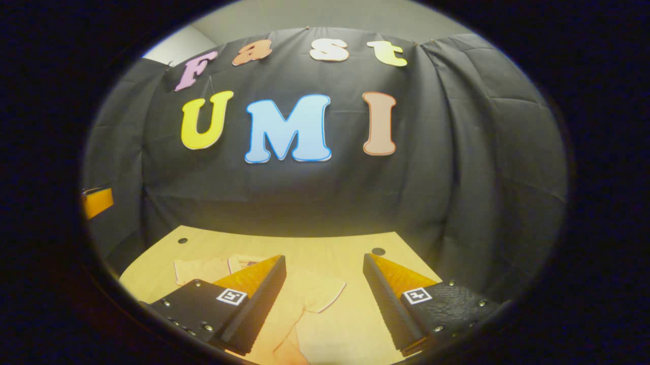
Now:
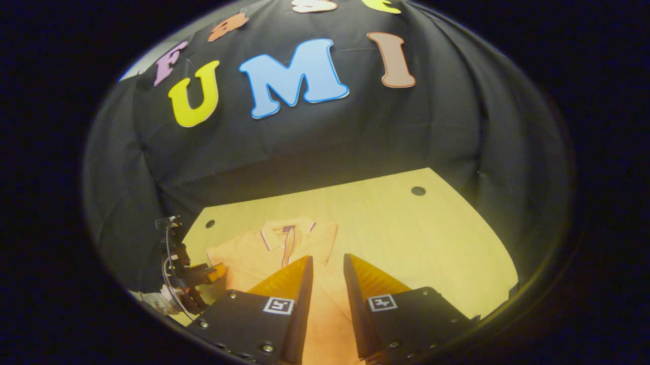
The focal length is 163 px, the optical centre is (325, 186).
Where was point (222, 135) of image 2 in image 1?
[215, 167]
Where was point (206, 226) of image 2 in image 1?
[178, 241]
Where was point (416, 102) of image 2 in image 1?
[393, 168]
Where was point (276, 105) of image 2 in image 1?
[267, 155]
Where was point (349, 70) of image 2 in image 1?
[337, 133]
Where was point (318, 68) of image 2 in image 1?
[310, 127]
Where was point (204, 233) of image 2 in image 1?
[175, 247]
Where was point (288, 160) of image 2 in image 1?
[265, 206]
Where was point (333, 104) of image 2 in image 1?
[315, 165]
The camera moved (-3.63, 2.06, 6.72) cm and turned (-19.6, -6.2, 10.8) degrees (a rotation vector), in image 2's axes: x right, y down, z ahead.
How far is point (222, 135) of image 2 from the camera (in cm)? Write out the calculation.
In image 1: (215, 167)
Lens distortion: too large to triangulate
Depth by eye ≈ 51.7 cm
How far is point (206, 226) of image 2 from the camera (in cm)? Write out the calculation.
In image 1: (178, 241)
Lens distortion: too large to triangulate
Depth by eye ≈ 53.2 cm
